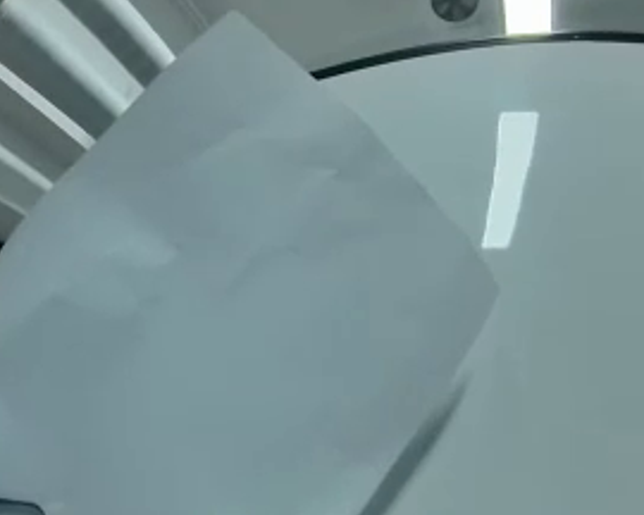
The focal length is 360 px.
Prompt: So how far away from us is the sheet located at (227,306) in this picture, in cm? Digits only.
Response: 15.6

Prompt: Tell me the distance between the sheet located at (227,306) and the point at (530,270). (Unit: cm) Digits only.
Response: 23.3

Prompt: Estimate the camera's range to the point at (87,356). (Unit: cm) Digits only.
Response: 12.0

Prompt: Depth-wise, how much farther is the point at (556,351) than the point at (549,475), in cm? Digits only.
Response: 4.1

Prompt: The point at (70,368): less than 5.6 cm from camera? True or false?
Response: false

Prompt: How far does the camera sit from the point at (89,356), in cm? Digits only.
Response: 12.0

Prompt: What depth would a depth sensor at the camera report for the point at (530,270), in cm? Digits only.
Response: 27.4

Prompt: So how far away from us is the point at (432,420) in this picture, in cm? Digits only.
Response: 23.7

